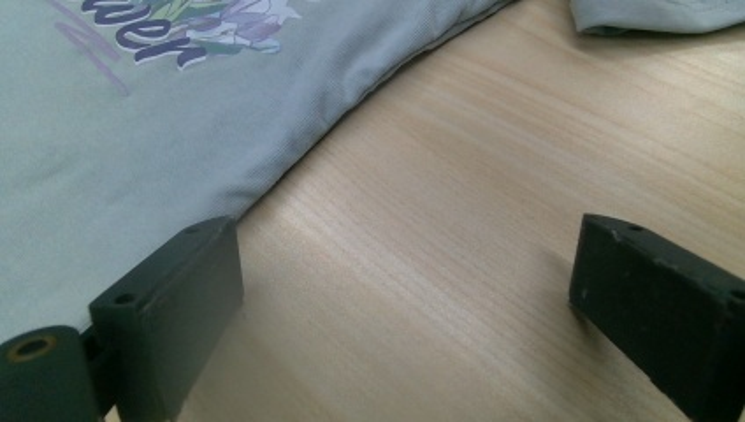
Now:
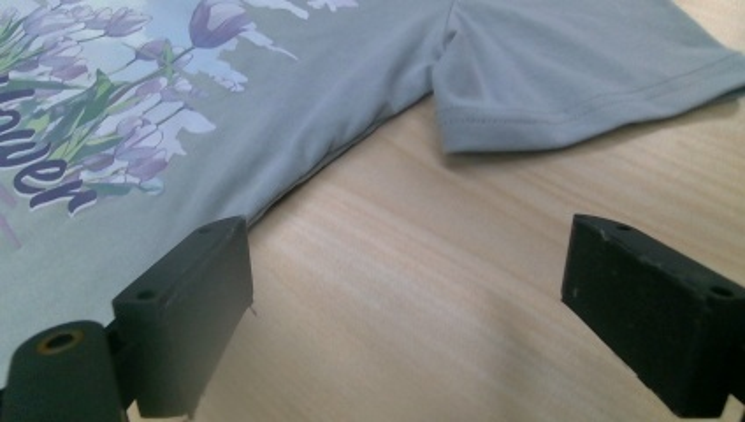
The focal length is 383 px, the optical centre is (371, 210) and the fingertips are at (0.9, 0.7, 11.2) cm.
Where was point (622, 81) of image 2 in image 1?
out of view
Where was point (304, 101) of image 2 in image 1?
out of view
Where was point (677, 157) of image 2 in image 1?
out of view
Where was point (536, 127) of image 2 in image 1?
[679, 7]
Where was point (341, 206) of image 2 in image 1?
[471, 76]
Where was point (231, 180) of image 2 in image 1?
[356, 40]
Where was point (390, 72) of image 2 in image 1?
out of view
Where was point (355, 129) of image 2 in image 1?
[482, 4]
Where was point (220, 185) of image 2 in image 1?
[344, 45]
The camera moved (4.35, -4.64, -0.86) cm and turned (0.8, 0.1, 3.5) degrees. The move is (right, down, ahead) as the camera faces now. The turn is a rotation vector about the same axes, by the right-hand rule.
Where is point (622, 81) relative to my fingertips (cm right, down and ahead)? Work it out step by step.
In image 1: out of view, so can't triangulate
Depth by eye ~ 17.1 cm
Right of the camera = (x - centre x) * depth / focal length = (622 - 371) * 17.1 / 383 = 11.2 cm
Down from the camera = (y - centre y) * depth / focal length = (81 - 210) * 17.1 / 383 = -5.8 cm
From the fingertips = (right, down, depth) - fingertips = (11.2, -5.8, 17.1) - (0.9, 0.7, 11.2) = (10.3, -6.5, 5.9) cm
Would closing now pinch that exact spot? no
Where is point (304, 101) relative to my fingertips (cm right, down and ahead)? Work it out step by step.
In image 1: out of view, so can't triangulate
Depth by eye ~ 16.6 cm
Right of the camera = (x - centre x) * depth / focal length = (304 - 371) * 16.6 / 383 = -2.9 cm
Down from the camera = (y - centre y) * depth / focal length = (101 - 210) * 16.6 / 383 = -4.7 cm
From the fingertips = (right, down, depth) - fingertips = (-2.9, -4.7, 16.6) - (0.9, 0.7, 11.2) = (-3.8, -5.4, 5.4) cm
Would closing now pinch that exact spot? no
